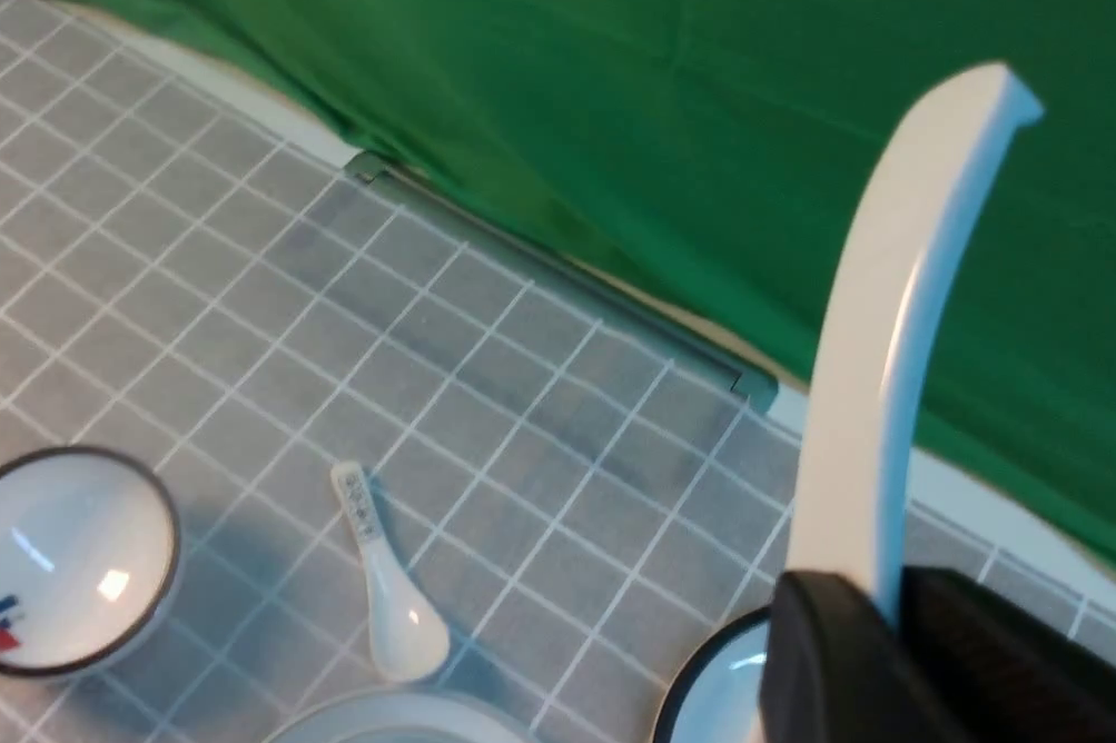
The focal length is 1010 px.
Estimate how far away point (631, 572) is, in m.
0.506
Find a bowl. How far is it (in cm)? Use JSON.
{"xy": [59, 543], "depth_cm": 48.6}
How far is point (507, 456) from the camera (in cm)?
53.3
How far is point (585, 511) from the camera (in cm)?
51.9
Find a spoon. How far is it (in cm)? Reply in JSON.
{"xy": [410, 643], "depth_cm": 47.7}
